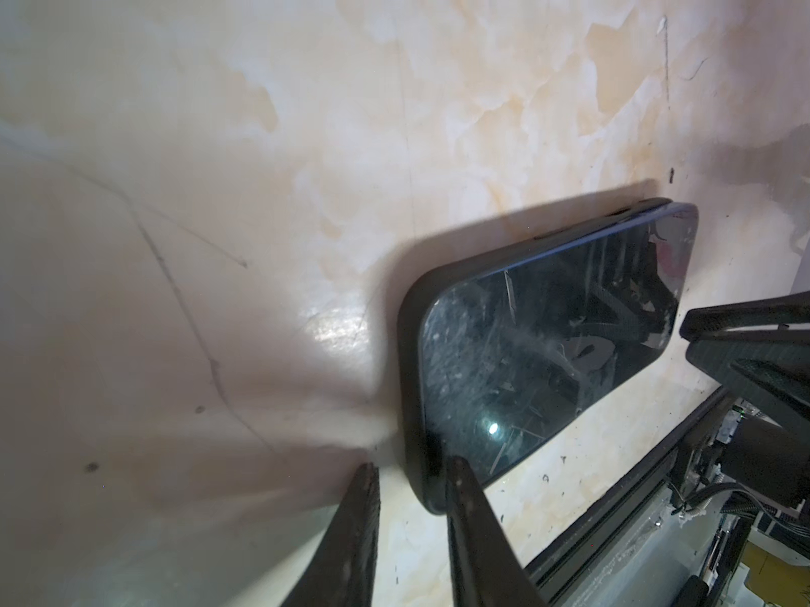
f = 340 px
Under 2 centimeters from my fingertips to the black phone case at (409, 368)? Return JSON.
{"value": false}
